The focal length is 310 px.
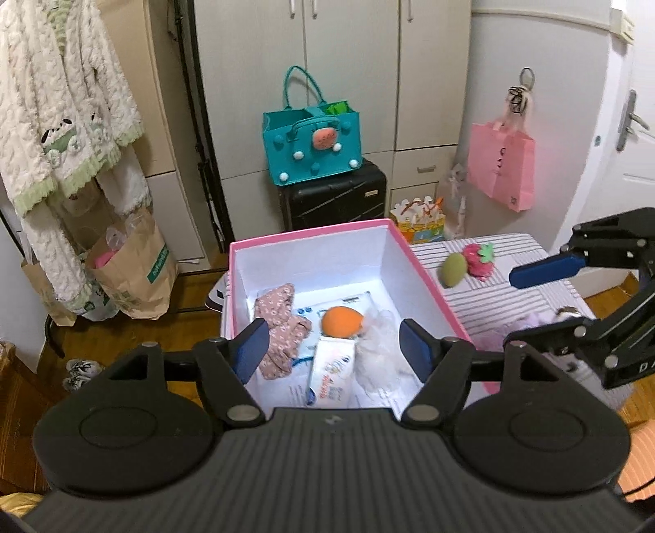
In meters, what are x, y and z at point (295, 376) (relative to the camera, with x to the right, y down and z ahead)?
(-0.039, 0.139, 0.326)

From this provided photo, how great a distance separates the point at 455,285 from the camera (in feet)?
1.42

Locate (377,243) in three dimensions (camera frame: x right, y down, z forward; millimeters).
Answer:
(61, -13, 394)

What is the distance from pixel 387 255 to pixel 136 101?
998mm

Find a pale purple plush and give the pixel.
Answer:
(528, 322)

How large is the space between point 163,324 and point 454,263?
115.5 cm

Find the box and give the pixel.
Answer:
[425,270]

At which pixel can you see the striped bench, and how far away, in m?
(516, 245), 0.504 m

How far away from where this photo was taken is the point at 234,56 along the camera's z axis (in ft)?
2.47

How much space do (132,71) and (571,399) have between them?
1.18 m

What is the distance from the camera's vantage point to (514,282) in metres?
0.19

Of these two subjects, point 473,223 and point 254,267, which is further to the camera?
point 473,223

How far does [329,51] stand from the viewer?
835 mm

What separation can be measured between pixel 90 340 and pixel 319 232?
1.31m

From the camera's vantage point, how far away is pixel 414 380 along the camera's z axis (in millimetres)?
317

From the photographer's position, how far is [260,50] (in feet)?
2.53

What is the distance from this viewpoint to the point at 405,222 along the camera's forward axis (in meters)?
1.28

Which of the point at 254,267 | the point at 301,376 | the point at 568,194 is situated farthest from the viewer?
the point at 568,194

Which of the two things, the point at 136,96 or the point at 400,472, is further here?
the point at 136,96

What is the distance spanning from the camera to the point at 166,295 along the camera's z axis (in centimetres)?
98.2
